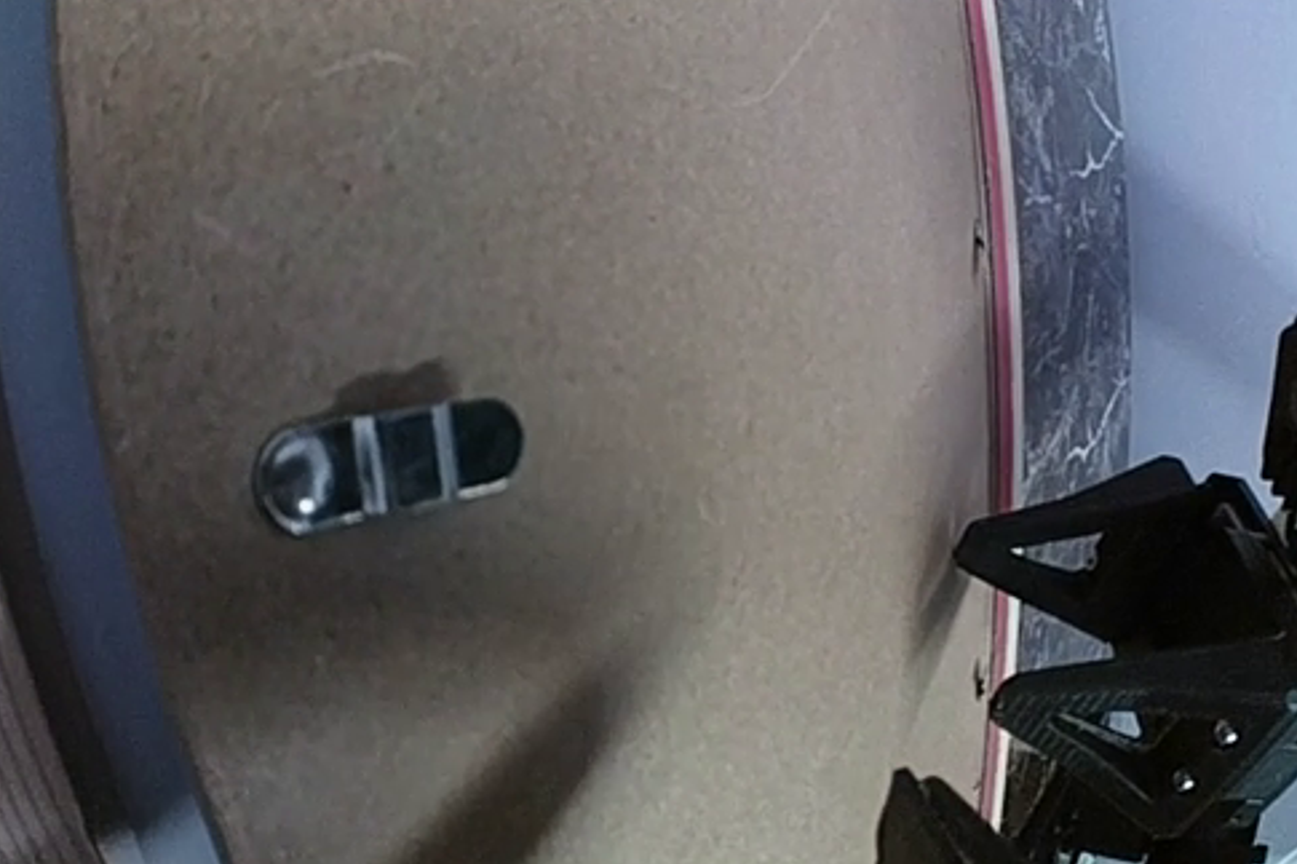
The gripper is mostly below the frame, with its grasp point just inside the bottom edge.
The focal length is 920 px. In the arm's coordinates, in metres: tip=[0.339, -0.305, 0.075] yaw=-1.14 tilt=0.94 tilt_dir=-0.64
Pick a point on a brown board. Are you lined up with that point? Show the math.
Brown board: at (517, 57)
Spot straight below the gripper: (497, 776)
Error right in the image ≈ 0.009 m
Error up in the image ≈ 0.092 m
Image right, in the arm's axes = (cos(yaw), sin(yaw)) = (cos(-1.14), sin(-1.14)) = (0.418, -0.909)
Image up, in the arm's axes = (-sin(yaw), cos(yaw)) = (0.909, 0.418)
Move = error right × image right + error up × image up = 0.009 × (0.418, -0.909) + 0.092 × (0.909, 0.418) = (0.087, 0.030) m
Goal = tip + move = (0.339, -0.305) + (0.087, 0.030) = (0.426, -0.275) m
Distance to move = √(0.087² + 0.030²) = 0.092 m
Lined up (within 0.02 m)? 0.092 ≥ 0.02, so no
